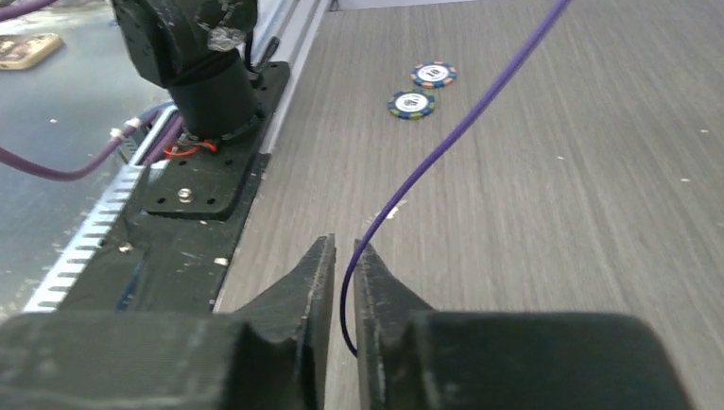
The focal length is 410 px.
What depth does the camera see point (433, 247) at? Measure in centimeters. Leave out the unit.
25.3
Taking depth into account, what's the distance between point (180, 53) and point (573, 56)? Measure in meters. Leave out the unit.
0.330
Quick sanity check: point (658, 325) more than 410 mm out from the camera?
no
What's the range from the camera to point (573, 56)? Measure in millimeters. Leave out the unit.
370
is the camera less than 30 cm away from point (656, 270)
yes
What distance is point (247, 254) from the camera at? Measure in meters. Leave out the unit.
0.265
